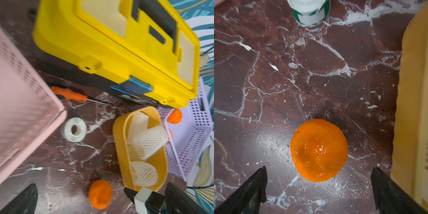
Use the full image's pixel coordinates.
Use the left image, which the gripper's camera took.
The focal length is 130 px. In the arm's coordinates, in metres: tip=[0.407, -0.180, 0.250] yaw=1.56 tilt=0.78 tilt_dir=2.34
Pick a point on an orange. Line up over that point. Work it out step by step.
Orange: at (99, 194)
Spot straight below the gripper: (40, 144)
Error right in the image ~ 0.131 m
Error up in the image ~ -0.122 m
Image right, in the arm's axes = (cos(yaw), sin(yaw)) = (cos(1.56), sin(1.56)) = (0.011, 1.000)
Image up, in the arm's axes = (-sin(yaw), cos(yaw)) = (-1.000, 0.011)
Move = error right * image right + error up * image up = 0.131 * (0.011, 1.000) + (-0.122) * (-1.000, 0.011) = (0.123, 0.130) m
New position = tip + move = (0.407, -0.180) + (0.123, 0.130) = (0.530, -0.050) m
Length of the move = sqrt(0.123**2 + 0.130**2) = 0.179 m
Already lined up (within 0.02 m)? 0.179 >= 0.02, so no
